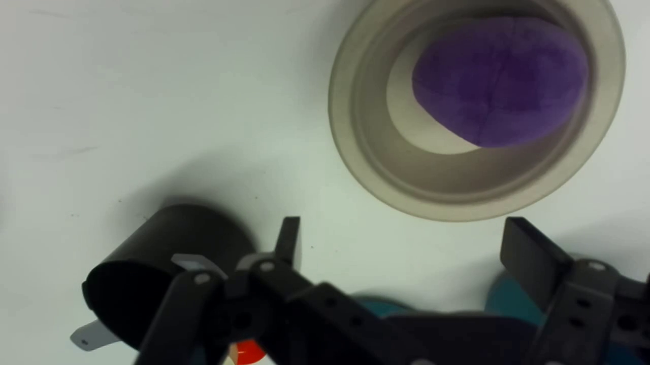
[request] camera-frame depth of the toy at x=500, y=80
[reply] around 17.9 centimetres
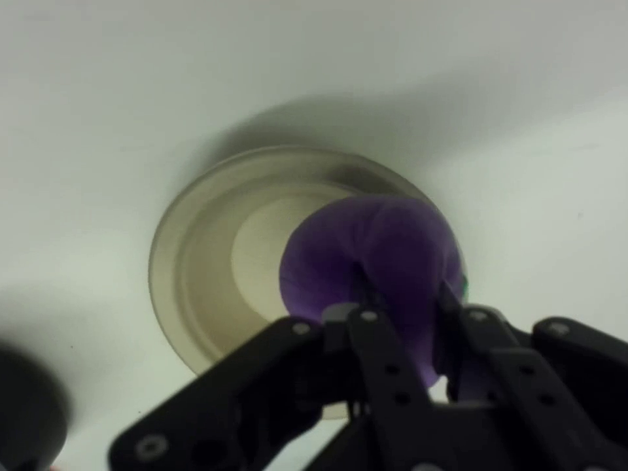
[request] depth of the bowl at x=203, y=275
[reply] around 25.6 centimetres
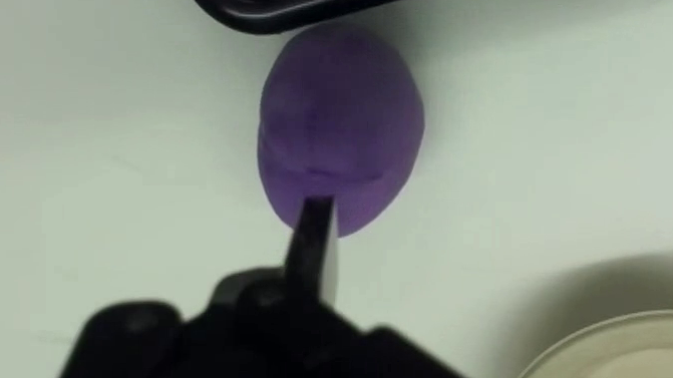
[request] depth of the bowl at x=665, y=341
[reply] around 28.9 centimetres
